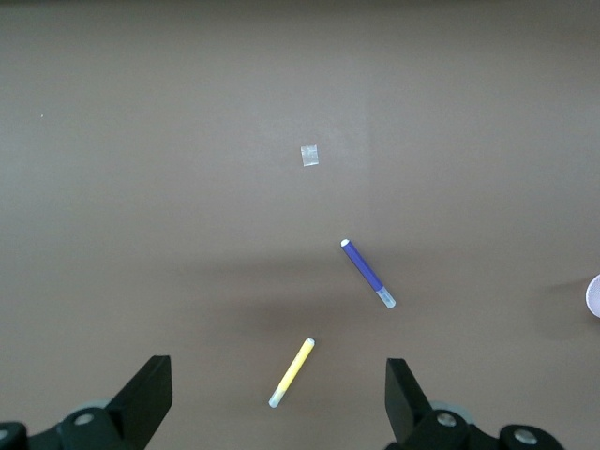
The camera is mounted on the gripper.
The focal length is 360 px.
Q1. Suppose you drive the end effector forward by 320 mm. Would you still come up short of the purple pen at x=349, y=247? (Y/N)
A1. Y

Q2. From the jaws, how far left or right is the purple pen at x=349, y=247? Roughly is fine.
A2. Right 82 mm

